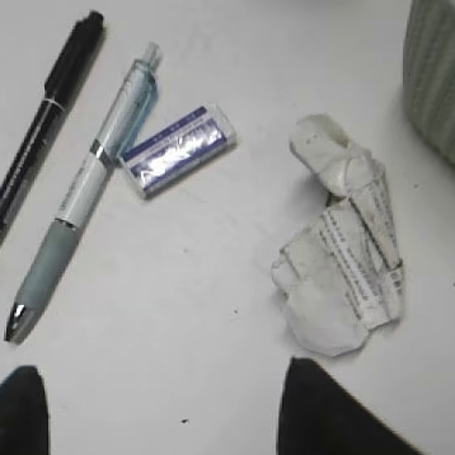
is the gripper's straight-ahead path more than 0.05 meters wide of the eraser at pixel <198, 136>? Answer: No.
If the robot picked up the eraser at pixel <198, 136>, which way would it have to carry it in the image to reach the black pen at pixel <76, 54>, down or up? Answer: up
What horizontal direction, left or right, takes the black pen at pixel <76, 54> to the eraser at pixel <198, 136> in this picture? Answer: right
